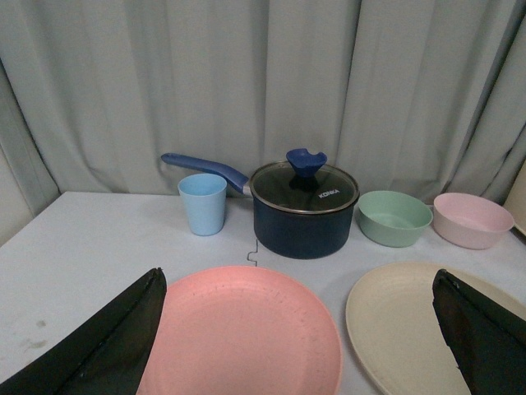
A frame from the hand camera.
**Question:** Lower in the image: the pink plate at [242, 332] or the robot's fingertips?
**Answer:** the pink plate at [242, 332]

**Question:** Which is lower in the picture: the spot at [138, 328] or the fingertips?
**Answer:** the spot at [138, 328]

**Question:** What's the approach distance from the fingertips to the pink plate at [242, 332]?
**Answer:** 0.18m

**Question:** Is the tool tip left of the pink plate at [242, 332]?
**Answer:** no

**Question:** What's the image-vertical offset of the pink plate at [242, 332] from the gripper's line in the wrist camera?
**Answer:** 0.25m down

